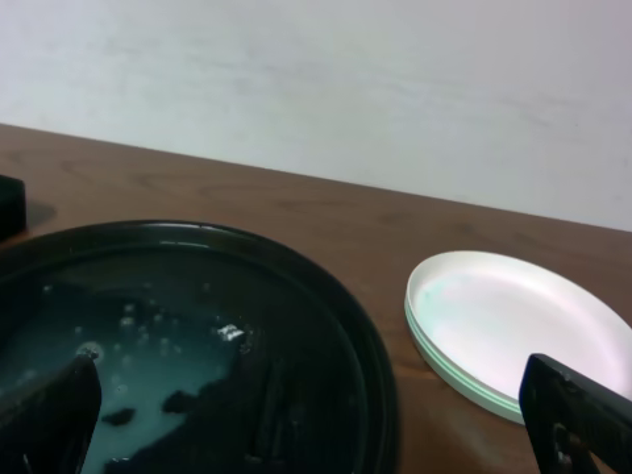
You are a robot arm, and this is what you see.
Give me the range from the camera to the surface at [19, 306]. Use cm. It's roughly 32.8 centimeters from the lens.
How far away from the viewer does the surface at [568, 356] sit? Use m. 0.351 meters.
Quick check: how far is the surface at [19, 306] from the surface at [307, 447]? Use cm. About 25.0 centimeters apart.
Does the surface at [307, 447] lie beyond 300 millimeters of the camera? No.
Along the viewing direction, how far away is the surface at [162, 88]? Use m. The depth is 0.588 meters.
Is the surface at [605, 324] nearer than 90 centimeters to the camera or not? Yes.
